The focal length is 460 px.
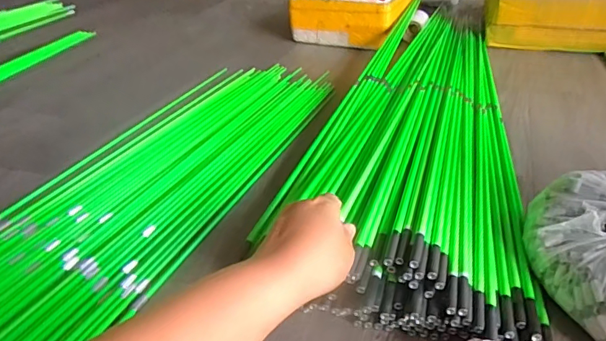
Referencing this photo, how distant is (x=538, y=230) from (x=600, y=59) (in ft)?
2.05

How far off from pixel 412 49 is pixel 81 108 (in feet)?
1.96

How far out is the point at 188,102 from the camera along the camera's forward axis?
2.621 ft

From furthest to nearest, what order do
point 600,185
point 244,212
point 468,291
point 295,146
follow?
point 295,146 → point 244,212 → point 600,185 → point 468,291

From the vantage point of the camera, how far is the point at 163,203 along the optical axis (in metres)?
0.55

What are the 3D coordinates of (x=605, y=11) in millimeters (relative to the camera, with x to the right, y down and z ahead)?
(555, -291, 827)

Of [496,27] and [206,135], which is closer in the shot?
[206,135]

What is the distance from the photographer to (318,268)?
0.971 ft

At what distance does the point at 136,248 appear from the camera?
482 millimetres

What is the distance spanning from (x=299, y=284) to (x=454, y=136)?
375 mm

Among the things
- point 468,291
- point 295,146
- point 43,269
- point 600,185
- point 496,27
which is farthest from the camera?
point 496,27

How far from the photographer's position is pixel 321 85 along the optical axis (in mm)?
831

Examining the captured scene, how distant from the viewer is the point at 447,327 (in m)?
0.36

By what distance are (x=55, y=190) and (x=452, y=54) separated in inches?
26.65

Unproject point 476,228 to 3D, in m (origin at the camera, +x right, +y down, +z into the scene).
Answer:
(0.173, 0.057, 0.439)

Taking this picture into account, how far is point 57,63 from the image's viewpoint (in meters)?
1.03

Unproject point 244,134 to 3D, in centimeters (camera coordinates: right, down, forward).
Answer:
(-8.5, -5.3, 68.9)

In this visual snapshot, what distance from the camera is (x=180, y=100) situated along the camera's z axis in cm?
81.2

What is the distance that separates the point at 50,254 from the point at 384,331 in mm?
349

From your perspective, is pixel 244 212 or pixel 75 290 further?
pixel 244 212

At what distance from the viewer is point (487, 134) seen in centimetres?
60.8

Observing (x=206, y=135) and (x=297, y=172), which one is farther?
(x=206, y=135)

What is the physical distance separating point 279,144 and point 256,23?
2.176ft
